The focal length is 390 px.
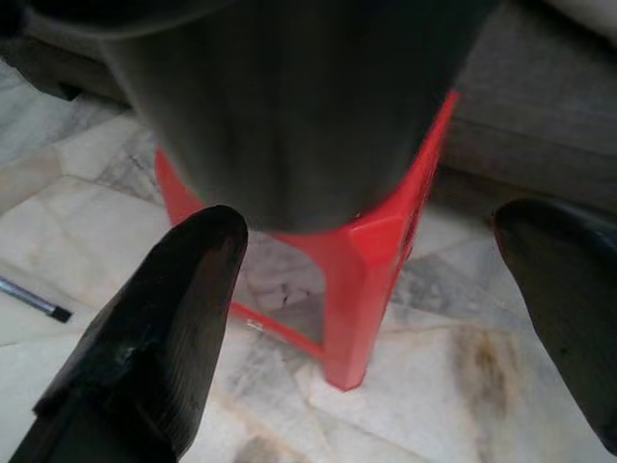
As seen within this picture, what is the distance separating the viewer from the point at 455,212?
2.847ft

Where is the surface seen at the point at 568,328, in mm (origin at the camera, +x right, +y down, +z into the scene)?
(50, 19, 75)

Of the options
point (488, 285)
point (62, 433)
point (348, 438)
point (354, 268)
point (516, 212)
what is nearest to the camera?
point (62, 433)

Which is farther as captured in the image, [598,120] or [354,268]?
[598,120]

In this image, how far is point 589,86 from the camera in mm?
489

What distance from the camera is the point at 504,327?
28.91 inches

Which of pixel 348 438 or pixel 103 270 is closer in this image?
pixel 348 438

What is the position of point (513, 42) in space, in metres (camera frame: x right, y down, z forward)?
(0.269, -0.247, 0.515)

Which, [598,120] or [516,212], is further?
[598,120]

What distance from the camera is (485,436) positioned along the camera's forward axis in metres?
0.637

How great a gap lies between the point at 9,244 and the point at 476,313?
96.3 centimetres

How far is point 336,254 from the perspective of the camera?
13.95 inches

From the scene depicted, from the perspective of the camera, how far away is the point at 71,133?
0.972 meters

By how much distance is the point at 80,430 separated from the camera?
5.3cm

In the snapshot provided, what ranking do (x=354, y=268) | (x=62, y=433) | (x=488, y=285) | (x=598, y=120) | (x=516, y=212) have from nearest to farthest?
(x=62, y=433)
(x=516, y=212)
(x=354, y=268)
(x=598, y=120)
(x=488, y=285)

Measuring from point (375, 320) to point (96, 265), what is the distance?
60.9 cm

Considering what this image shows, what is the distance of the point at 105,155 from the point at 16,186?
202mm

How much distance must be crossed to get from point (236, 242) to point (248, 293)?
2.220ft

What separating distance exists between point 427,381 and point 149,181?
0.719 meters

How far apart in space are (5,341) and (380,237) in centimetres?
74.2

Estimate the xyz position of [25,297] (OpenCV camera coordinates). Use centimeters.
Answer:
(-49.1, 11.7, 67.0)

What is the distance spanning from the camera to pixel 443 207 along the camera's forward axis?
87.3 centimetres

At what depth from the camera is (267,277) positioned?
2.527 ft
